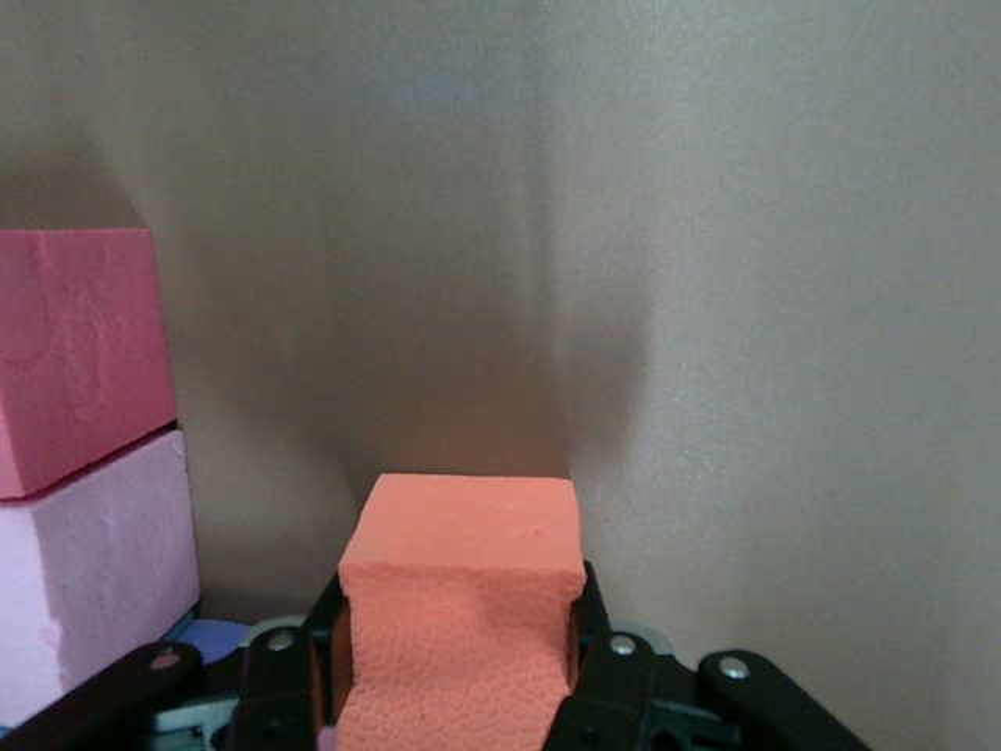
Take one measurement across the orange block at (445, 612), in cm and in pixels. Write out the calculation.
True size ≈ 4.9 cm
Endpoints: (350, 612), (568, 614)
Size in the image = √((568 - 350)² + (614 - 612)²) = 218 px
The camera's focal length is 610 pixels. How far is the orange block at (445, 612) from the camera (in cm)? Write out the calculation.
Distance from the camera = focal length · true size / size in the image = 610 · 4.9 / 218 = 13.7 cm
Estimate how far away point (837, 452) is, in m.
0.178
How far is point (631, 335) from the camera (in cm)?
17.5
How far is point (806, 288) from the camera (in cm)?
16.8
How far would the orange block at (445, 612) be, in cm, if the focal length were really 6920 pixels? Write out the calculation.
Distance from the camera = focal length · true size / size in the image = 6920 · 4.9 / 218 = 155.5 cm
